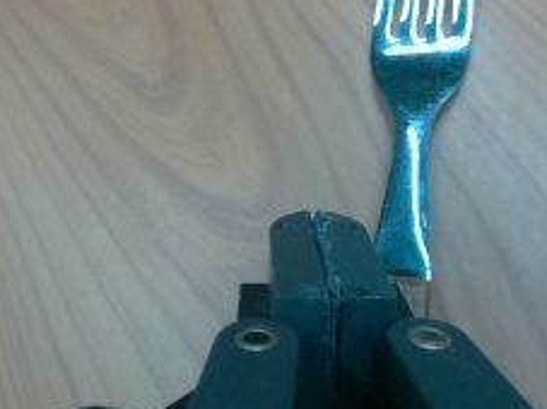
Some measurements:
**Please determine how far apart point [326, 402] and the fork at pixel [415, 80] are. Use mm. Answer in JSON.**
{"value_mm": 86}

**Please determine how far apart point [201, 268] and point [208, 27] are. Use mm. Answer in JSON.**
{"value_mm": 72}

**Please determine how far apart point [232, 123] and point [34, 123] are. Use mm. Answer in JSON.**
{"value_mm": 60}

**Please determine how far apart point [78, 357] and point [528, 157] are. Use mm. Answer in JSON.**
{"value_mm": 113}

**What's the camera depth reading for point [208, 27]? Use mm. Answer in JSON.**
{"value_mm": 152}

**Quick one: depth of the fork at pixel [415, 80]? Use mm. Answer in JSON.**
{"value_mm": 131}

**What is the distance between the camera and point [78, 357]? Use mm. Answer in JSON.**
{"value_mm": 120}

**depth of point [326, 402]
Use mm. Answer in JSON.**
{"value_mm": 76}

